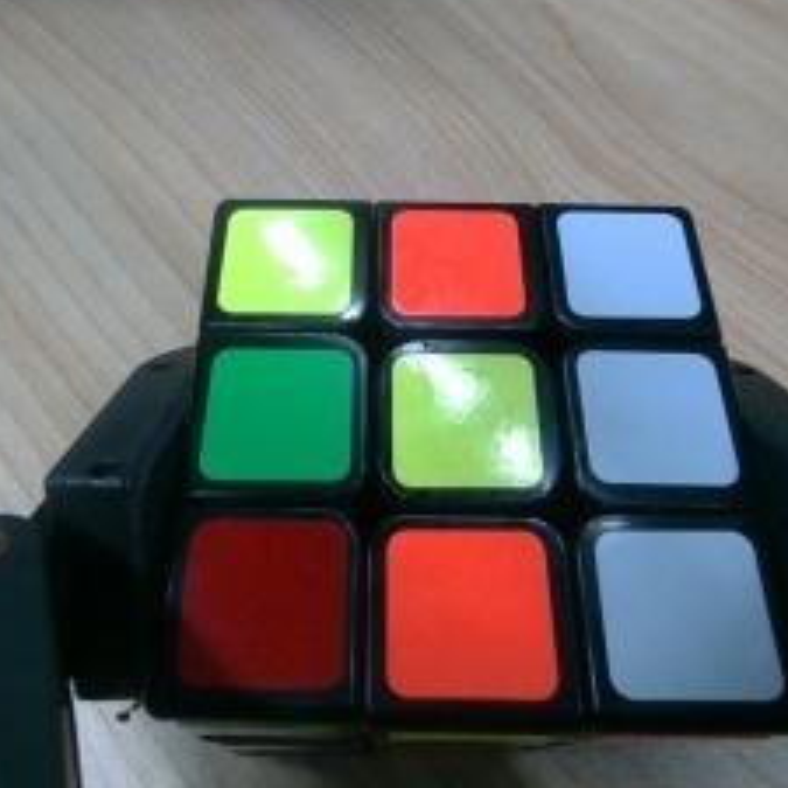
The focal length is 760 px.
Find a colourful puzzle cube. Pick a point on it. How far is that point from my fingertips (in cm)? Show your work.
Where the fingertips would meet: at (423, 411), depth ~ 11.2 cm
Colourful puzzle cube: at (464, 457), depth ~ 6.5 cm
Forward = object depth - fingertip depth = 6.5 - 11.2 = -4.7 cm
Right of the fingertips ~ 0.0 cm
Down from the fingertips ~ 0.1 cm
Straight-line distance = sqrt(forward**2 + right**2 + down**2) = sqrt((-4.7)**2 + 0.0**2 + 0.1**2) = 4.7 cm
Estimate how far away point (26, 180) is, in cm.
16.3
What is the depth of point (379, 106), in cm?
17.4
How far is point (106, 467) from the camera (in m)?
0.063
